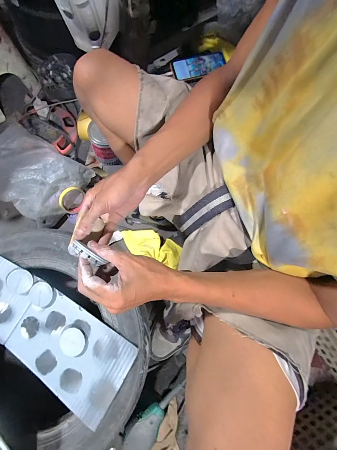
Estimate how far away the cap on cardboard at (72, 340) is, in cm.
52.8
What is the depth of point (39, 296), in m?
0.556
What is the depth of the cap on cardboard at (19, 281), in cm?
56.5
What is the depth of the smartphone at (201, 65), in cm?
68.4
